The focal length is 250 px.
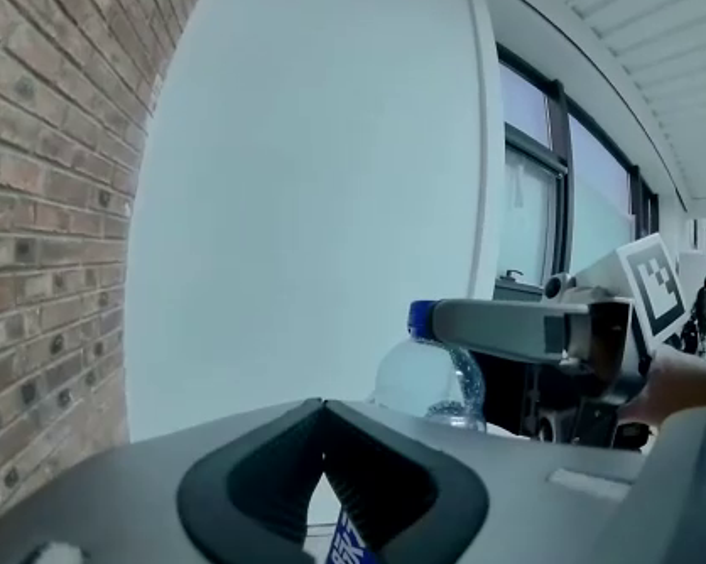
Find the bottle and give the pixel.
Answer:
[434,375]

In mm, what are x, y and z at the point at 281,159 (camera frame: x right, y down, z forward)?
(-184, -326, 614)

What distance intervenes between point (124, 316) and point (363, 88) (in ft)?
3.142

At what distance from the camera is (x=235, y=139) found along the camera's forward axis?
0.572m

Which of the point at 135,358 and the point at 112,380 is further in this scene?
the point at 135,358

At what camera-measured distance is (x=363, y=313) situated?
0.726 meters

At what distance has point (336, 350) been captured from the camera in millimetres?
713

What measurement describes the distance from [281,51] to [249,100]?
20.1 cm

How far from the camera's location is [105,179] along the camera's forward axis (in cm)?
37.3

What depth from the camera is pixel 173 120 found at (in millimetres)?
512

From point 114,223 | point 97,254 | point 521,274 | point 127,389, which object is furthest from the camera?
point 521,274

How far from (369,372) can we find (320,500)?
52.4 centimetres

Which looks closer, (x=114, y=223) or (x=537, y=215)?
(x=114, y=223)

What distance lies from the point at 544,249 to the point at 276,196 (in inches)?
62.45

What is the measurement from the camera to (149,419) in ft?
1.857

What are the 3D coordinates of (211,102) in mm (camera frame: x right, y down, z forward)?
(-370, -494, 538)

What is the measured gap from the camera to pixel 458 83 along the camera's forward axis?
2.502 feet

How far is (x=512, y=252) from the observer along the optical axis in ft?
4.312
